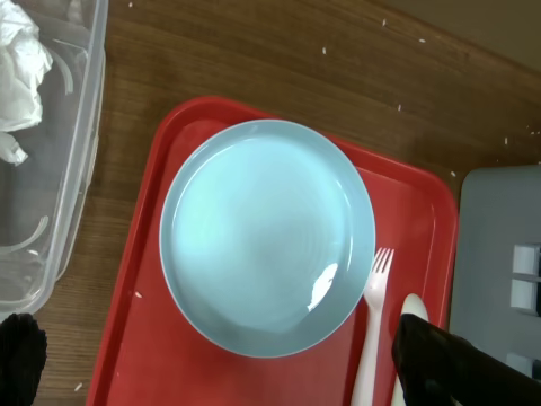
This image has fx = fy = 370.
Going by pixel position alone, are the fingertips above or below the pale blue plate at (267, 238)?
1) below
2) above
1
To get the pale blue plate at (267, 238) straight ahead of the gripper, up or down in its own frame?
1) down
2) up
1
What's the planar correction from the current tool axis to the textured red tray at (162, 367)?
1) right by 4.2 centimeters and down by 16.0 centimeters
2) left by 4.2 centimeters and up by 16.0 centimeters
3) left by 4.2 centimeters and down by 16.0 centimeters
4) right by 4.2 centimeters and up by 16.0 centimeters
3
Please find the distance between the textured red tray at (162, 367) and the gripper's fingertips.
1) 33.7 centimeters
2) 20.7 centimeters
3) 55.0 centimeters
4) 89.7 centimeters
2
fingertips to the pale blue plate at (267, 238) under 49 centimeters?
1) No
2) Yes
2
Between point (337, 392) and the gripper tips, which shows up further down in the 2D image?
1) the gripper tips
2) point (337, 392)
2
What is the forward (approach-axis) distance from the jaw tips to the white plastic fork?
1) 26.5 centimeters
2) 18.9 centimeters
2
